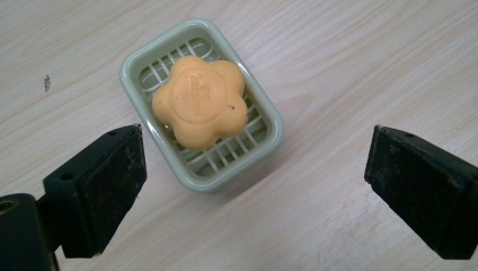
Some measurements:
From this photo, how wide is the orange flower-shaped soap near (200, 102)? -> Approximately 6.6 cm.
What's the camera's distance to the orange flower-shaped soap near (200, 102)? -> Estimated at 15.7 cm.
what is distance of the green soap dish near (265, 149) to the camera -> Somewhere near 16.9 cm.
